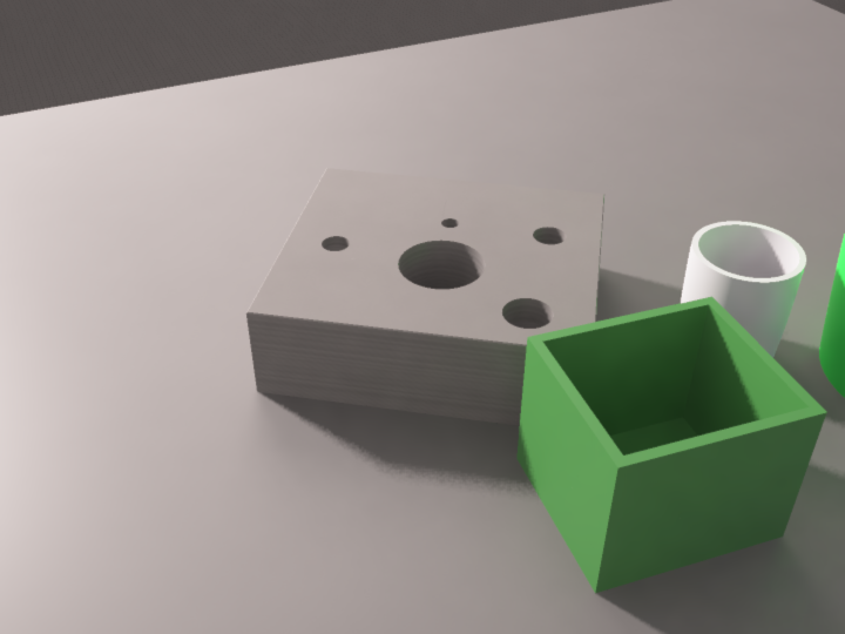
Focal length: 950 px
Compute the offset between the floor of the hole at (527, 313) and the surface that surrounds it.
1.2 cm
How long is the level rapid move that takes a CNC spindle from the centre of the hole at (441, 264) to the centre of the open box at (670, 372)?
12.2 cm
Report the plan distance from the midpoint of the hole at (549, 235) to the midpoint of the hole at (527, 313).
6.0 cm
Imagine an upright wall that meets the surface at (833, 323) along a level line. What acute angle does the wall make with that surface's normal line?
86 degrees
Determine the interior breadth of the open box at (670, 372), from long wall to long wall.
6.0 cm
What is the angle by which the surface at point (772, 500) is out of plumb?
0 degrees
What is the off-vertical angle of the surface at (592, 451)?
0 degrees
